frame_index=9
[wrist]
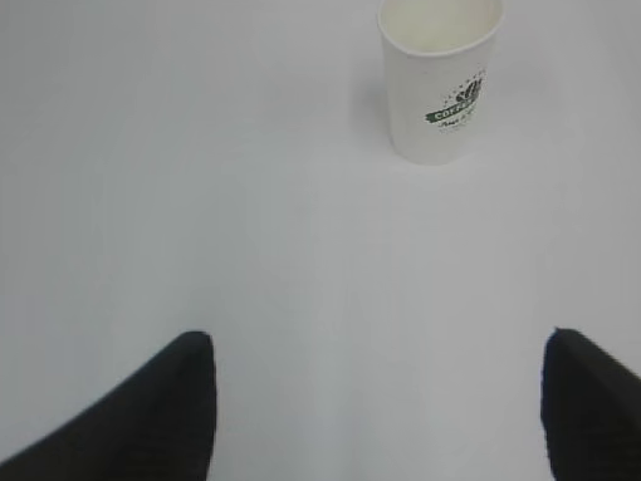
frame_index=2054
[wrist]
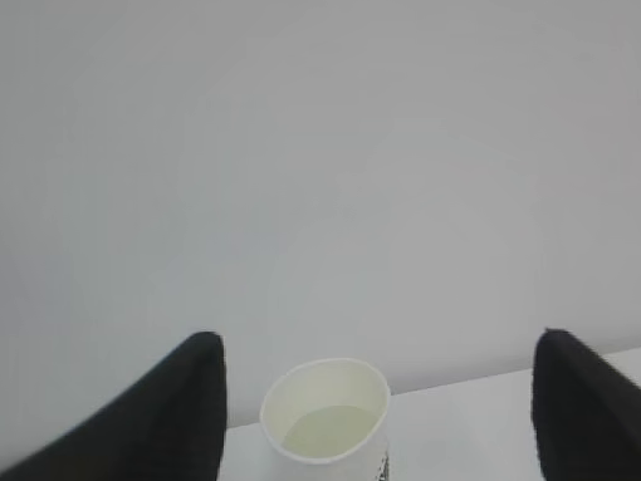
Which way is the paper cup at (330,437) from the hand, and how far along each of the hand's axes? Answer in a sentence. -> The fingertips need to go 0.028 m to the left, 0.207 m down and 0.222 m forward.
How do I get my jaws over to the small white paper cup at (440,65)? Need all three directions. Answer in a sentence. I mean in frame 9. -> You'd move 0.041 m to the right, 0.022 m up and 0.285 m forward.
